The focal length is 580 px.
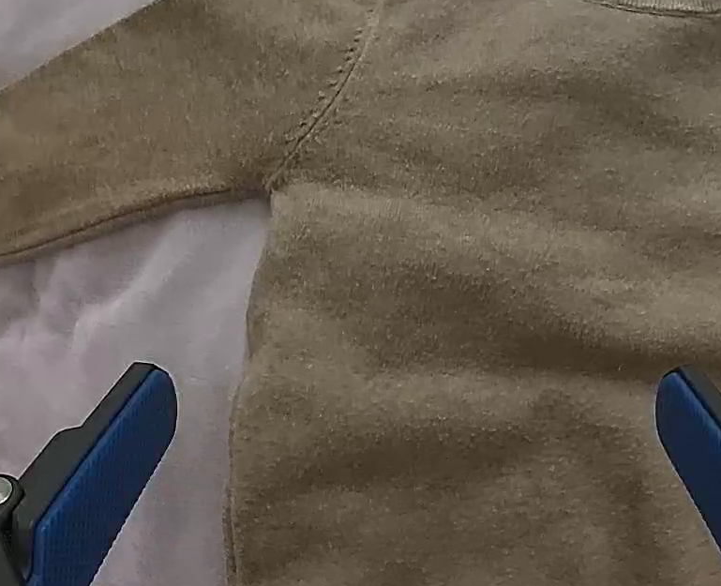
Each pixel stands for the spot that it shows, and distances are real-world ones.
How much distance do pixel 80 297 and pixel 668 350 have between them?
30.8 centimetres

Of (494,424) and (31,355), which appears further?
(31,355)

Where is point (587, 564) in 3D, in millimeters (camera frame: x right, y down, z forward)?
(102, 133, 238)

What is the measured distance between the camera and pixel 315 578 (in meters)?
0.257

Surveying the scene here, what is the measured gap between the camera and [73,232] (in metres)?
0.307

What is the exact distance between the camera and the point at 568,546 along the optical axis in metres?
0.244

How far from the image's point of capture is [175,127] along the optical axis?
1.005ft

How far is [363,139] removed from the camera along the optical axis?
0.286m

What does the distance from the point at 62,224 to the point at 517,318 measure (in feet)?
0.846

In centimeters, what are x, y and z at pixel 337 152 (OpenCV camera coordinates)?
(-1.2, -7.1, 28.9)

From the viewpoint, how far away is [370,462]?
26.4 cm

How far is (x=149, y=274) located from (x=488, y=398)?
0.605 feet

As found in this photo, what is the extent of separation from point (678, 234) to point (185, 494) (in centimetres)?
28.0

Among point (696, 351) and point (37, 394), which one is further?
point (37, 394)

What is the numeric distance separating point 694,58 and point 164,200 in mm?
303

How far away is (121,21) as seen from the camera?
0.316 metres

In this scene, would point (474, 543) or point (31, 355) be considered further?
point (31, 355)

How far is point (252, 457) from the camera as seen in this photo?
10.63 inches

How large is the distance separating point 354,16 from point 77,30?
0.622 feet

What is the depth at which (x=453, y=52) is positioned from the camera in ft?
0.932

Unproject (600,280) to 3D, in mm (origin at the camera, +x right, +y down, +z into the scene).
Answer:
(112, -3, 256)
